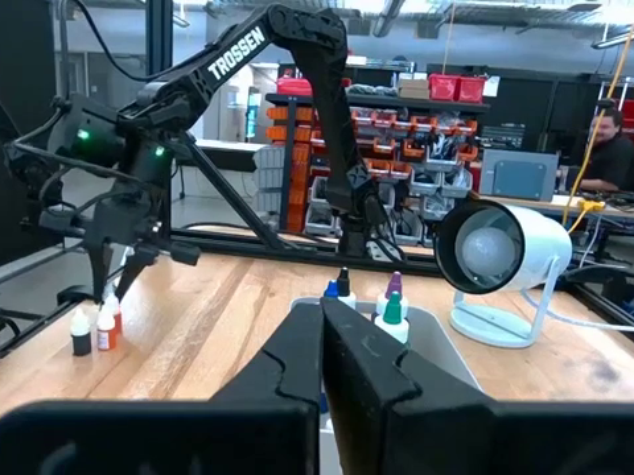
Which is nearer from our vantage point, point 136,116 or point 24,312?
point 136,116

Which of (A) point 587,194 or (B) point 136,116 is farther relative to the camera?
(A) point 587,194

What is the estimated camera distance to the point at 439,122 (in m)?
2.277

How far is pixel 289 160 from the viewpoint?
2.674 m

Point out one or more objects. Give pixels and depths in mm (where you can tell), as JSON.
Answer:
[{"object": "person", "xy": [610, 139]}, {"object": "monitor", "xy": [517, 174], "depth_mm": 2256}]

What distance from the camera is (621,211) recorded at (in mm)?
2301

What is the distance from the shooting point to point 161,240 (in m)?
0.484

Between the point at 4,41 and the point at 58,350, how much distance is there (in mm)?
2743

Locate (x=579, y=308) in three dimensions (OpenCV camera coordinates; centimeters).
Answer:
(39.5, 10.7, 68.5)

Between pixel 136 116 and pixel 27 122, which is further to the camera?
pixel 27 122

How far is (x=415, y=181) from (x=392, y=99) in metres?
0.441

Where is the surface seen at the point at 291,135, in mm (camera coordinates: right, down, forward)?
(-164, -628, 2633)

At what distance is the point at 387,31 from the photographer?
436.0 cm

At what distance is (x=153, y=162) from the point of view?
476 mm

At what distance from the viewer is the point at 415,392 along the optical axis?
6.1 centimetres

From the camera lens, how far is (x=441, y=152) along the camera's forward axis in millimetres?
2274

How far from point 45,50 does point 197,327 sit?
301.6 centimetres

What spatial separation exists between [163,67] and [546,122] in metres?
4.137
